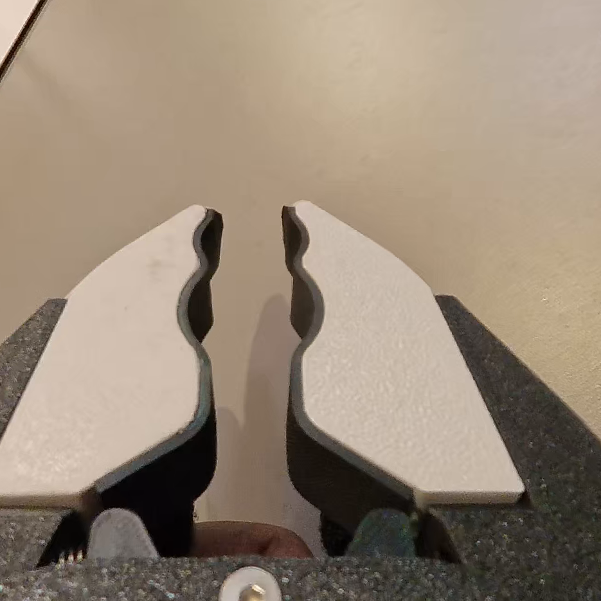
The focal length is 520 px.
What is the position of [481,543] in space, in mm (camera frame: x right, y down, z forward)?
(20, 26, 63)

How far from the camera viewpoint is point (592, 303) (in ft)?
0.440

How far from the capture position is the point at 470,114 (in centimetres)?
16.3

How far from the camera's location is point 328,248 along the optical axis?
0.354 feet

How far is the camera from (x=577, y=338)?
0.437 ft

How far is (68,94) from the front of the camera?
27.6cm

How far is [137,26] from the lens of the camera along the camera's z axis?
26.6cm

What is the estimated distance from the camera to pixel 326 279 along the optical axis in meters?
0.100

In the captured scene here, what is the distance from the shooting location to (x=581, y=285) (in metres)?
0.136

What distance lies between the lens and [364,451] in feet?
0.234
